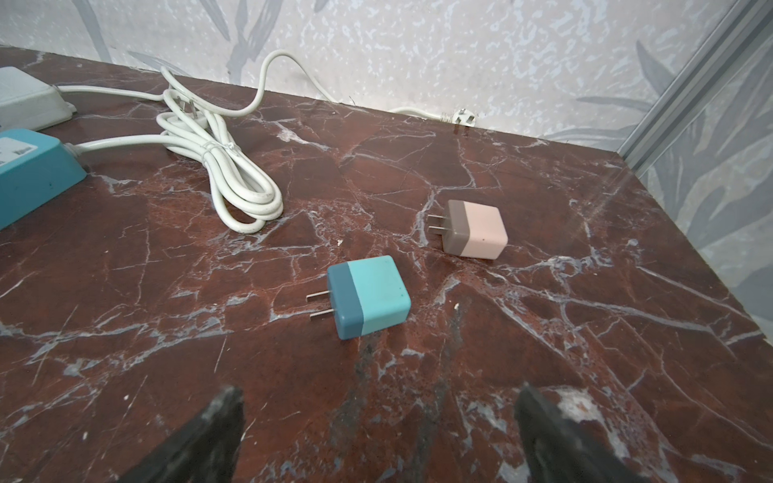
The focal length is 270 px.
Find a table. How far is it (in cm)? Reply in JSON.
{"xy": [543, 334], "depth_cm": 19.3}
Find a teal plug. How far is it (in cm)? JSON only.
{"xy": [368, 297], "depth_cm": 16.5}
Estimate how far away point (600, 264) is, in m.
0.242
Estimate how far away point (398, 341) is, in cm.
17.8
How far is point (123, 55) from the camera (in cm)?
41.9
